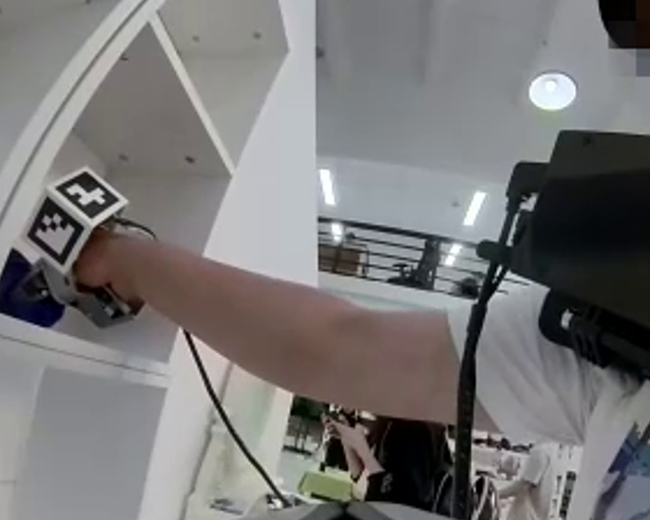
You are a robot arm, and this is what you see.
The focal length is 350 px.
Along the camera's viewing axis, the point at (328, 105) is 5.2 m out.
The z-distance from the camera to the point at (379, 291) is 4.6 m.
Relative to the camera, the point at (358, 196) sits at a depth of 5.8 m.
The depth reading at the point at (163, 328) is 0.4 m.
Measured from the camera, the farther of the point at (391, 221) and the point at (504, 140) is the point at (391, 221).
